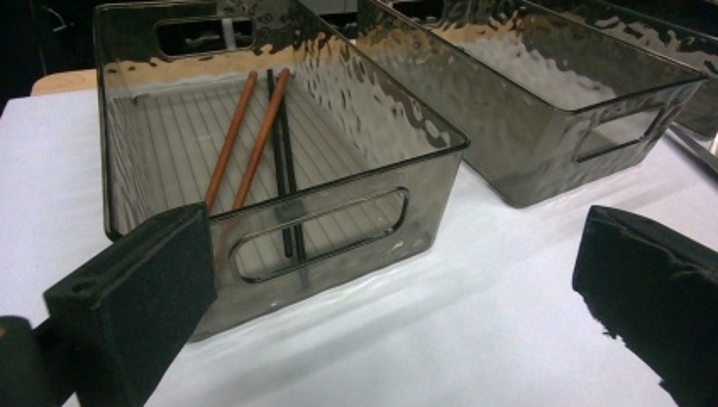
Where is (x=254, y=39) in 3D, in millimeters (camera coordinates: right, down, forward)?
(-98, -155, 345)

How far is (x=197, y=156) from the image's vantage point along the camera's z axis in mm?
272

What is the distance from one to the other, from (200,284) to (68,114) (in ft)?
1.068

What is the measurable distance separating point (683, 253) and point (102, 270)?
9.3 centimetres

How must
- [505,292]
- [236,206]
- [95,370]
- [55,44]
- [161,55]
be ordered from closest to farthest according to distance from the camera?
[95,370] < [505,292] < [236,206] < [161,55] < [55,44]

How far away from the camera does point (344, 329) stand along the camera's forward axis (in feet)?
0.605

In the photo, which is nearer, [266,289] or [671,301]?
[671,301]

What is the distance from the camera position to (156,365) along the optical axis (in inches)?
2.45

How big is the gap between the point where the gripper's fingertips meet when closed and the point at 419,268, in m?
0.108

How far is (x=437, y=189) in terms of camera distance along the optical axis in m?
0.186

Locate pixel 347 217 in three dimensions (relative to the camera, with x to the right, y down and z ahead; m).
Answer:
(-0.007, 0.009, 0.238)

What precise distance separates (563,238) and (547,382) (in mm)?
102

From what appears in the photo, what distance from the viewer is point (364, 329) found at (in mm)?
185

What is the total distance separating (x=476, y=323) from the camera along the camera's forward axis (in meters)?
0.192

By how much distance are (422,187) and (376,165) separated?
0.096 meters

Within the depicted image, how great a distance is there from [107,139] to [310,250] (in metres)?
0.115

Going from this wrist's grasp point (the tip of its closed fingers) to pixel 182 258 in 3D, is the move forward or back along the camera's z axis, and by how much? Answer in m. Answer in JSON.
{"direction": "back", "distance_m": 0.045}

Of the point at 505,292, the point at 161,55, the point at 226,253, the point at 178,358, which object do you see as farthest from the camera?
the point at 161,55

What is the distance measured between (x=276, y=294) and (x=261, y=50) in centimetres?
26.5

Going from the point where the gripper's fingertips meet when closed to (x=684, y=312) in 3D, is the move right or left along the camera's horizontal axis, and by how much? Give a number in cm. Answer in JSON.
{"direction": "right", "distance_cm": 4.4}

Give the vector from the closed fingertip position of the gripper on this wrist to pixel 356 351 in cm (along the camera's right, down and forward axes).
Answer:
(-1.1, 6.4, 6.3)

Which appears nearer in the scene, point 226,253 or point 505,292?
point 226,253

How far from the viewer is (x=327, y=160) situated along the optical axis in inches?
10.91

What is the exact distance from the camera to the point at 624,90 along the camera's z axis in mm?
307

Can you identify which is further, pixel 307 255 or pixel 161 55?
pixel 161 55

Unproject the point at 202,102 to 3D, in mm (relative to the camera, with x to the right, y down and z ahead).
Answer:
(-140, -91, 328)

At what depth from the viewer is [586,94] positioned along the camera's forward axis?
1.108 feet
